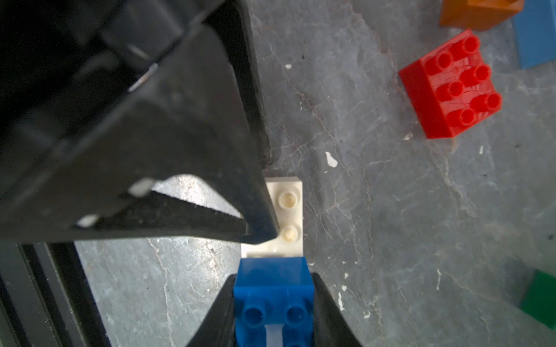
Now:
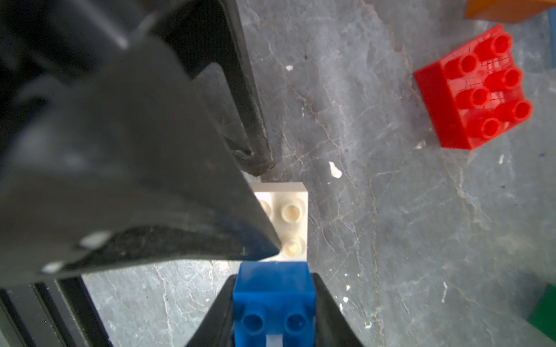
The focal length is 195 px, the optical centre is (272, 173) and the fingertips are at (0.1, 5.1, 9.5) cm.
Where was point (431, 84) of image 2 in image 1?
[414, 79]
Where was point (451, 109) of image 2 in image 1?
[432, 102]
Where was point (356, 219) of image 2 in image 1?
[352, 207]
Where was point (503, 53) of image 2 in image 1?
[473, 52]
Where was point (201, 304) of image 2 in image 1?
[202, 294]
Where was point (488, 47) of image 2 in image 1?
[460, 47]
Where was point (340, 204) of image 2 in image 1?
[337, 192]
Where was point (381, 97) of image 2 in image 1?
[371, 93]
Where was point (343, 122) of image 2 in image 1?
[337, 115]
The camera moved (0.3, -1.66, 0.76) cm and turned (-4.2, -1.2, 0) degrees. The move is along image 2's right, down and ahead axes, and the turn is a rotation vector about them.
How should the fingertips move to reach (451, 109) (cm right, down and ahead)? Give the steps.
Same point in image 1: (432, 102)
Lens distortion: small
Corrected for the turn = (432, 102) rotated by (4.2, 1.2, 0) degrees = (444, 84)
Shift in y = 84 - 109 = -25 px
Pixels from centre = 84 - 173 = -89 px
Depth = (focal length · move down - pixels from centre · move ahead) / shift = (195 · (-1.66) - (-89) · 0.76) / (-25) = (-323.7 - (-67.64)) / (-25) = -256.06 / (-25) = 10.2 cm
Right of the camera ≈ 9.4 cm
Down from the camera ≈ -3.1 cm
From the fingertips = (right, down, depth) - fingertips = (9.4, -3.1, 10.2) - (0.1, 5.1, 9.5) = (9.3, -8.2, 0.7) cm
Would closing now pinch that exact spot? no
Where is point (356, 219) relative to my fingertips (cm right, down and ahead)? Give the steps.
Same point in image 1: (352, 207)
Lens distortion: small
Corrected for the turn = (352, 207) rotated by (4.2, 1.2, 0) degrees = (356, 193)
Shift in y = 193 - 219 = -26 px
Pixels from centre = 193 - 173 = 20 px
Depth = (focal length · move down - pixels from centre · move ahead) / shift = (195 · (-1.66) - 20 · 0.76) / (-26) = (-323.7 - 15.2) / (-26) = -338.9 / (-26) = 13.0 cm
Right of the camera ≈ 5.6 cm
Down from the camera ≈ 2.9 cm
From the fingertips = (right, down, depth) - fingertips = (5.6, 2.9, 13.0) - (0.1, 5.1, 9.5) = (5.5, -2.2, 3.5) cm
Would closing now pinch that exact spot? no
